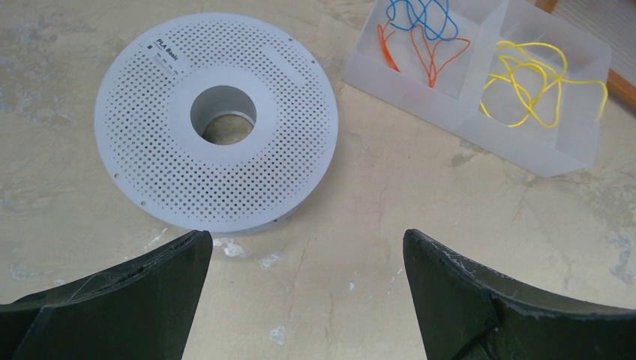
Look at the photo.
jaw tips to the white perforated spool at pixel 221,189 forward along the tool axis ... 8.8 centimetres.
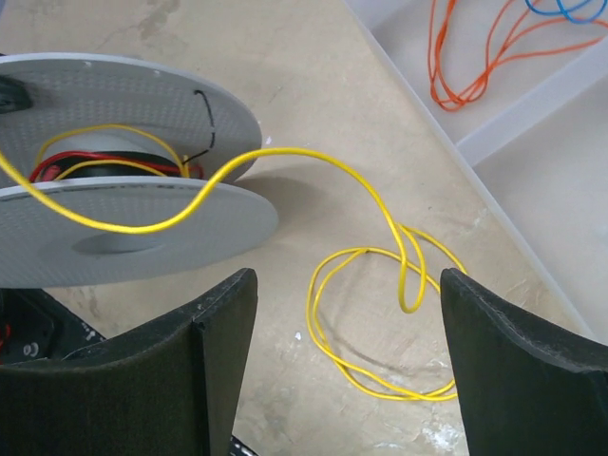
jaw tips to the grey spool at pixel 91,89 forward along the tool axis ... 10.3 centimetres.
